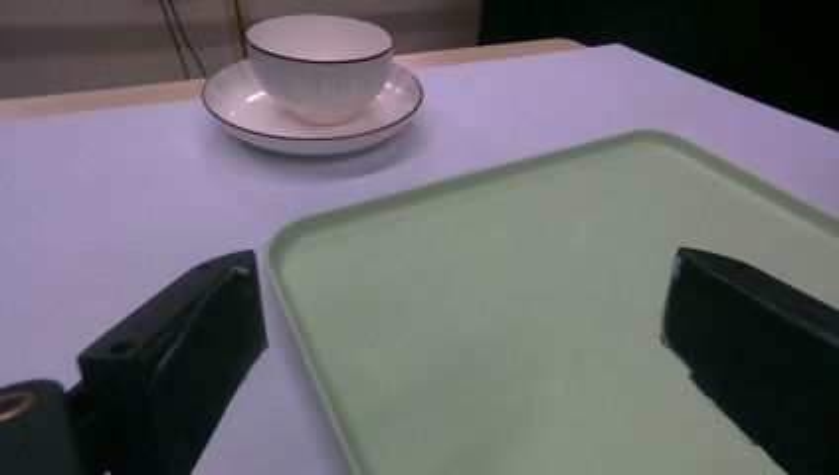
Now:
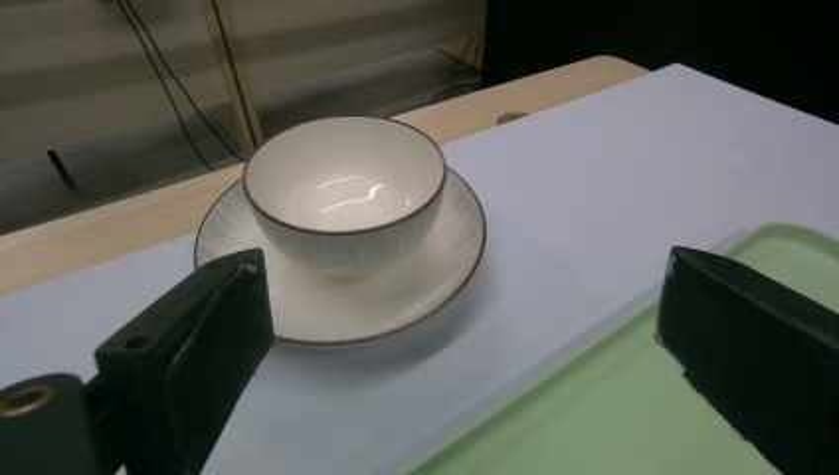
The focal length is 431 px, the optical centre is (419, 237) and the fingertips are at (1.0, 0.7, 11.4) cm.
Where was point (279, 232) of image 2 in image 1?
[267, 63]
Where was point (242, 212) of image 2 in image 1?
[240, 82]
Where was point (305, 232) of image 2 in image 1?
[286, 59]
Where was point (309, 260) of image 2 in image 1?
[286, 89]
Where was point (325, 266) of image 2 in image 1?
[297, 97]
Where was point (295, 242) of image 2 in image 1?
[277, 70]
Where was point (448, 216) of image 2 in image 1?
[392, 86]
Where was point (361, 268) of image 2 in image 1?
[323, 102]
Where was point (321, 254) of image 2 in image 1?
[294, 80]
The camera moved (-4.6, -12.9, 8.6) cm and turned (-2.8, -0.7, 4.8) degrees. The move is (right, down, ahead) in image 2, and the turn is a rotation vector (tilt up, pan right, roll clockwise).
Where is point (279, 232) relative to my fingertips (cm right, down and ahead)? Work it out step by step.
Match in image 1: (267, 63)
Lens distortion: small
With the camera's turn undone = (267, 63) rotated by (2.8, 0.7, -4.8) degrees = (255, 52)
Parallax in y = 52 - 232 = -180 px
Pixels from centre = 52 - 237 = -185 px
Depth = (focal length * move down - pixels from centre * move ahead) / parallax = (431 * (-12.9) - (-185) * 8.6) / (-180) = (-5559.9 - (-1591)) / (-180) = -3968.9 / (-180) = 22.0 cm
Right of the camera = (x - centre x) * depth / focal length = (279 - 419) * 22.0 / 431 = -7.1 cm
Down from the camera = (y - centre y) * depth / focal length = (232 - 237) * 22.0 / 431 = -0.3 cm
From the fingertips = (right, down, depth) - fingertips = (-7.1, -0.3, 22.0) - (1.0, 0.7, 11.4) = (-8.1, -1.0, 10.6) cm
Between the fingers? no
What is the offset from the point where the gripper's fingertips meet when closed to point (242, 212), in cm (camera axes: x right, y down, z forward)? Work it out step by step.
Match in image 1: (240, 82)
Lens distortion: small
With the camera's turn undone = (240, 82) rotated by (2.8, 0.7, -4.8) degrees = (230, 74)
Parallax in y = 74 - 212 = -138 px
Pixels from centre = 74 - 237 = -163 px
Depth = (focal length * move down - pixels from centre * move ahead) / parallax = (431 * (-12.9) - (-163) * 8.6) / (-138) = (-5559.9 - (-1401.8)) / (-138) = -4158.1 / (-138) = 30.1 cm
Right of the camera = (x - centre x) * depth / focal length = (242 - 419) * 30.1 / 431 = -12.4 cm
Down from the camera = (y - centre y) * depth / focal length = (212 - 237) * 30.1 / 431 = -1.7 cm
From the fingertips = (right, down, depth) - fingertips = (-12.4, -1.7, 30.1) - (1.0, 0.7, 11.4) = (-13.4, -2.4, 18.7) cm
Between the fingers? no
